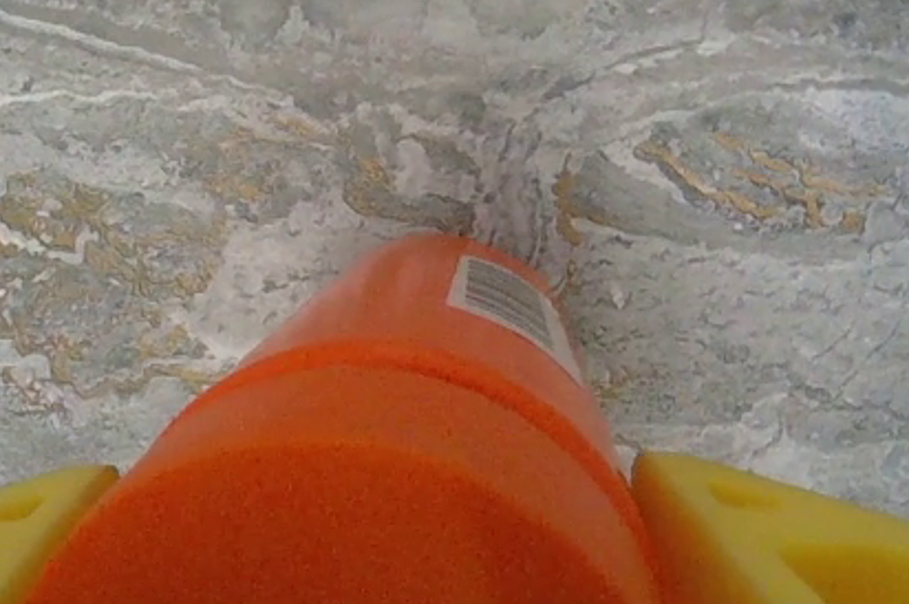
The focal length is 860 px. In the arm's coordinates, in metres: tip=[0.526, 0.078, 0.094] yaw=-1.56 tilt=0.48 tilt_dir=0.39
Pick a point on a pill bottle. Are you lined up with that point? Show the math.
Pill bottle: pixel (396, 349)
Spot straight below the gripper: (374, 501)
Gap right in the image ≈ 0.005 m
Gap up in the image ≈ 0.020 m
Image right, in the arm's axes = (cos(yaw), sin(yaw)) = (cos(-1.56), sin(-1.56)) = (0.011, -1.000)
Image up, in the arm's axes = (-sin(yaw), cos(yaw)) = (1.000, 0.011)
Move = gap right × image right + gap up × image up = 0.005 × (0.011, -1.000) + 0.020 × (1.000, 0.011) = (0.020, -0.005) m
Goal = tip + move = (0.526, 0.078) + (0.020, -0.005) = (0.546, 0.073) m
Length of the move = √(0.020² + (-0.005)²) = 0.021 m
Lined up (within 0.02 m)? 0.021 ≥ 0.02, so no
